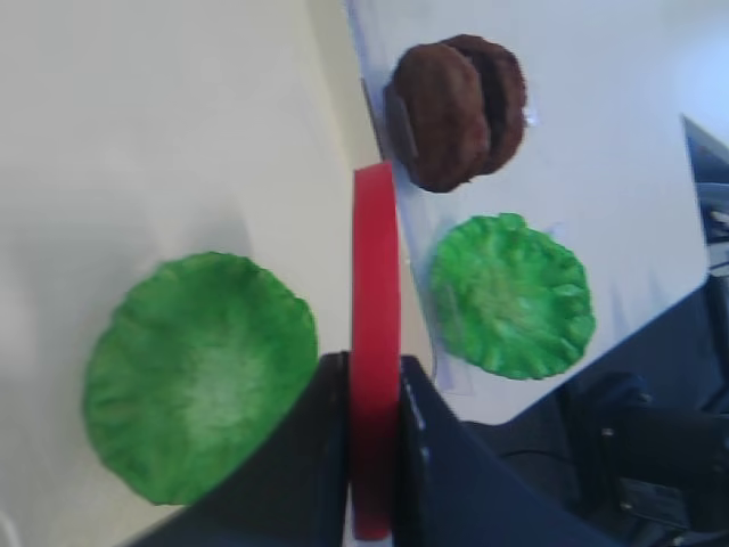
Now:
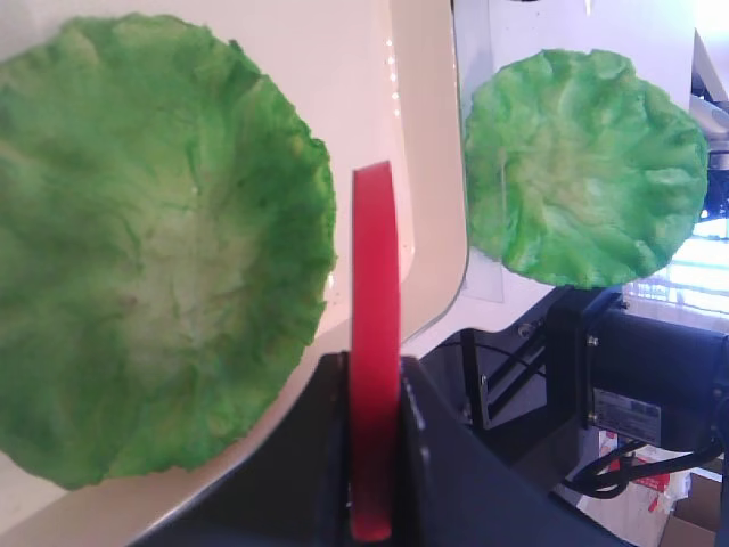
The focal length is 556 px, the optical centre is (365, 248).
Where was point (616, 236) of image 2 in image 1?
[547, 336]
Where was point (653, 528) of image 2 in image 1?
out of view
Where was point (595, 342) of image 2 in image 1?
[609, 433]
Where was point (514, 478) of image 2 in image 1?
on the gripper
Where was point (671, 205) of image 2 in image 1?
[573, 310]
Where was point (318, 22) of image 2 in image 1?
[307, 225]
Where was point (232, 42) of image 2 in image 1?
[244, 257]
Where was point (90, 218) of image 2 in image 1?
[170, 355]
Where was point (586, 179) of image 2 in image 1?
[517, 298]
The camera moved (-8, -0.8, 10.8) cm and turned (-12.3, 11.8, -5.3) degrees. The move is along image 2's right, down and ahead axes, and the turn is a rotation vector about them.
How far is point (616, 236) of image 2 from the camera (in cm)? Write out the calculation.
Match in image 1: (547, 336)
Lens distortion: small
With the camera's turn undone = (547, 336) rotated by (12.3, -11.8, 5.3) degrees = (422, 225)
Parallax in x = 422 − 616 = -194 px
Pixels from centre = 422 − 365 = 57 px
Depth = (focal length × move right − pixels from centre × move ahead) ÷ parallax = (556 × (-8) − 57 × 10.8) ÷ (-194) = (-4448 − 615.6) ÷ (-194) = -5063.6 ÷ (-194) = 26.1 cm
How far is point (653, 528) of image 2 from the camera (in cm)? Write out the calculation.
Match in image 1: out of view, so can't triangulate
Depth ≈ 268.1 cm
